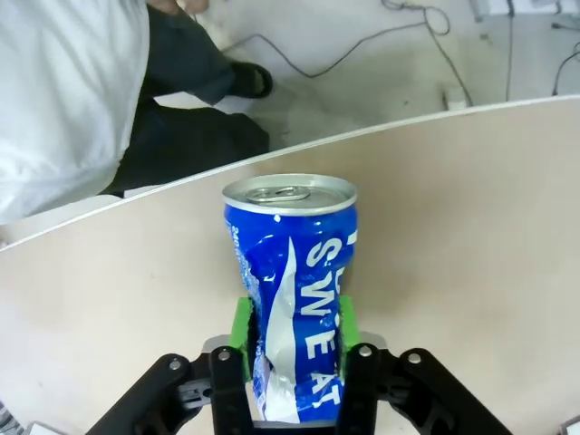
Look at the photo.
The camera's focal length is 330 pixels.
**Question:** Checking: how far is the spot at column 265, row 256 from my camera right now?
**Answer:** roughly 0.111 m

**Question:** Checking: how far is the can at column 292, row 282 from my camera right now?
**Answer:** roughly 0.112 m

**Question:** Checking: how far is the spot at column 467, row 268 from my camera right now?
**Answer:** roughly 0.154 m

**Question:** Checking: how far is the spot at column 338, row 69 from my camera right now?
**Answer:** roughly 0.994 m

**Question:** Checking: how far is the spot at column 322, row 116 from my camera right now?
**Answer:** roughly 1.062 m

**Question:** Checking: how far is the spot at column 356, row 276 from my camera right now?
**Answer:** roughly 0.166 m

